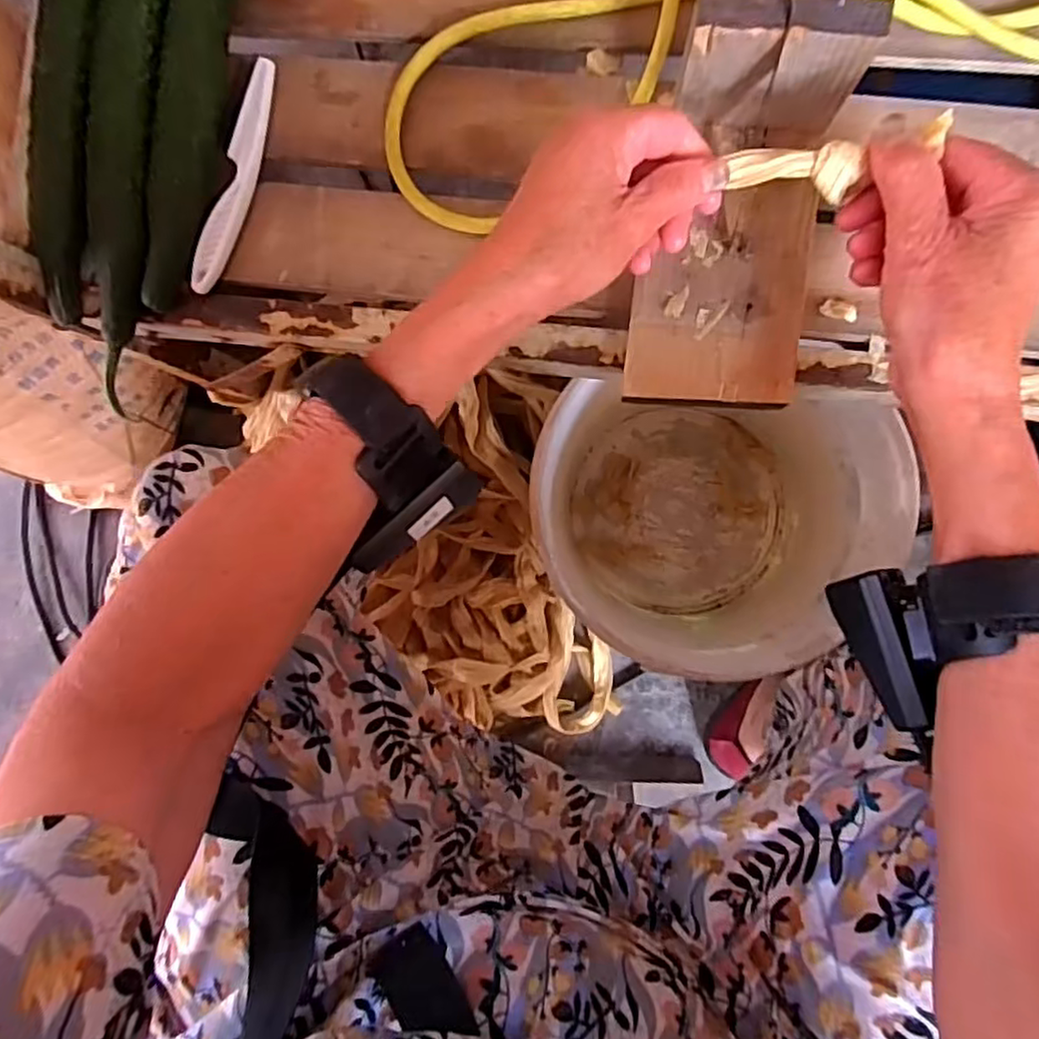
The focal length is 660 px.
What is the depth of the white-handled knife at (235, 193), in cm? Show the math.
Edges: (274, 62), (203, 295)
Physical size parallel to the image plane: about 14.0 cm
Size in pixels = sqrt((274 - 203)^2 + (295 - 62)^2) = 244 px
Distance = focal length * physical size / size in pixels = 660 * 14.0 / 244 = 37.9 cm
